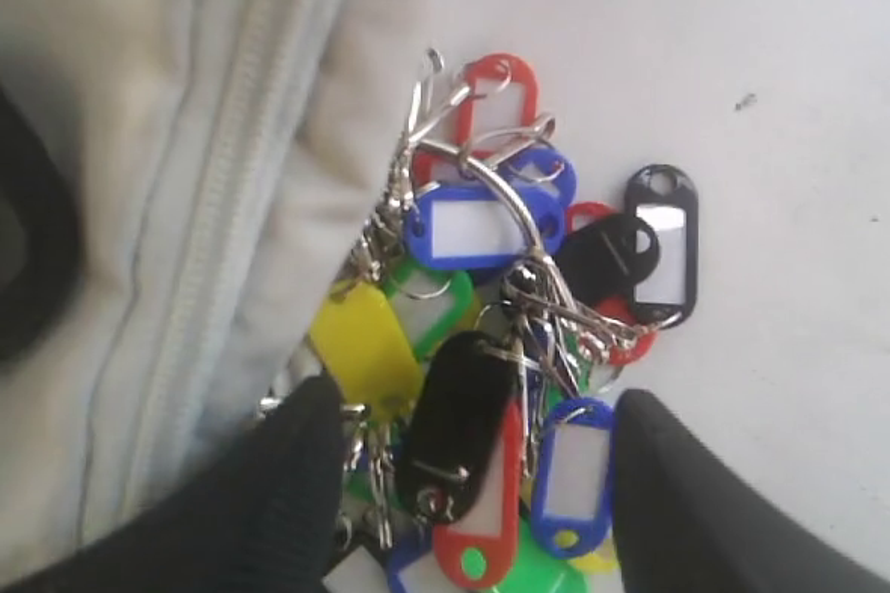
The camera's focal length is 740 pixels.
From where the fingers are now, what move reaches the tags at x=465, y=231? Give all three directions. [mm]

left by 3, up by 5 and forward by 83

